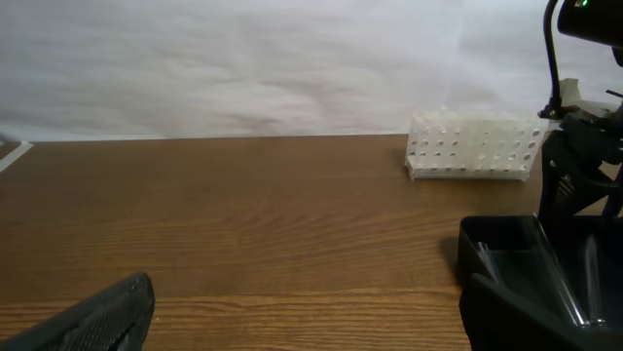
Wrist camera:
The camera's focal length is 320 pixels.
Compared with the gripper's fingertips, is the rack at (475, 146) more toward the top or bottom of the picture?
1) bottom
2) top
2) top
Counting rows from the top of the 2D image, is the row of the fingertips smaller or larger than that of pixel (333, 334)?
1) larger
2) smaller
2) smaller
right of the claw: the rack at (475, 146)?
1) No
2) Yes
2) Yes
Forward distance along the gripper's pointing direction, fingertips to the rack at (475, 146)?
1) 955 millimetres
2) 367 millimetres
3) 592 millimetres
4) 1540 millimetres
2) 367 millimetres
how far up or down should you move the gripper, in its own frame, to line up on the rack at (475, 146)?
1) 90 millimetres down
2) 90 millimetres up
1) 90 millimetres down
